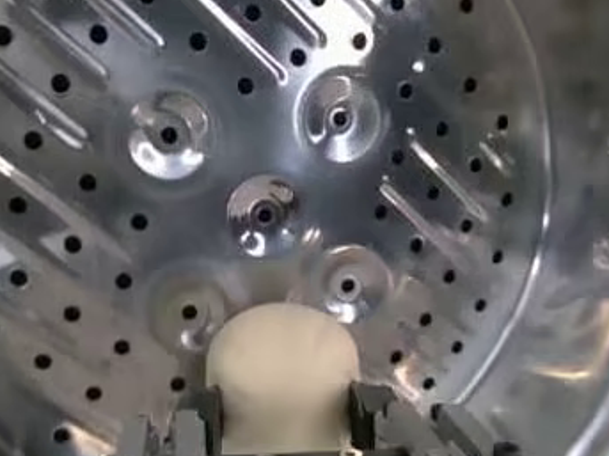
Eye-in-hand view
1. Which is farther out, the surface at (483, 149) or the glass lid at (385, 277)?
Not in this picture
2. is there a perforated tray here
Yes
